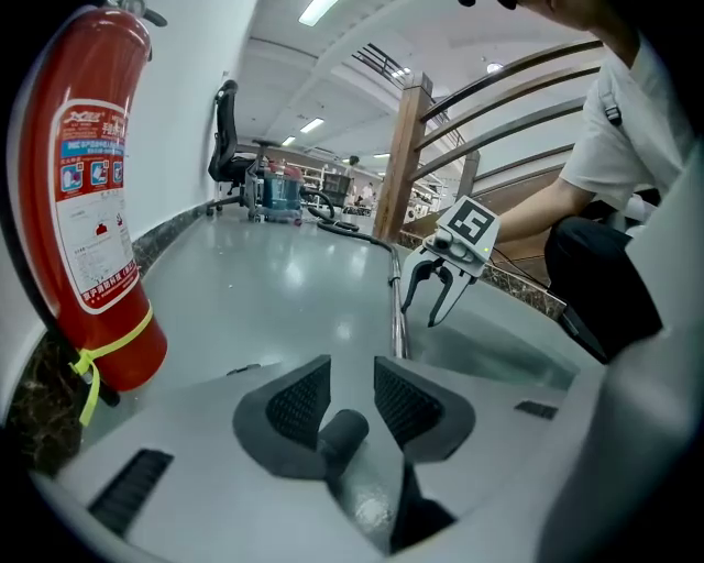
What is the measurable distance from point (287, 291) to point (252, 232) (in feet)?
2.106

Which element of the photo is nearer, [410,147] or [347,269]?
[347,269]

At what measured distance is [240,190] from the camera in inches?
49.99

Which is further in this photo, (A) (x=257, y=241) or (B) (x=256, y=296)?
(A) (x=257, y=241)

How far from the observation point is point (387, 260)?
2.629 ft

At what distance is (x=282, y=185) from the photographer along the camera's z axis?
106.9cm

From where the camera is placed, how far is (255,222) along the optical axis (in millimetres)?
1074

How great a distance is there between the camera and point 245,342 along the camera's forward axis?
229 mm

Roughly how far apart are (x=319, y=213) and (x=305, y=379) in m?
1.446

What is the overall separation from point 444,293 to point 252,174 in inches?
53.22

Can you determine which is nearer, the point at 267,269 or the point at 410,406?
the point at 410,406

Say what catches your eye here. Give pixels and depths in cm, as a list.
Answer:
- chrome vacuum wand [397,320]: 34.4 cm

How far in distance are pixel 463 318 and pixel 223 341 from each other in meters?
0.573

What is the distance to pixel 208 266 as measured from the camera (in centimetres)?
40.1

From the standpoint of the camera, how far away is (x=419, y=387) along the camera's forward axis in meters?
0.069

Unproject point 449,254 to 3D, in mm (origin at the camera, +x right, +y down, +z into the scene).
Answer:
(157, -38, 243)

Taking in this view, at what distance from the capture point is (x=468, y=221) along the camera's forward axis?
8.42 inches

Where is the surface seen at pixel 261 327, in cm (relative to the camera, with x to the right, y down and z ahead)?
(-16.0, 8.7, 26.6)
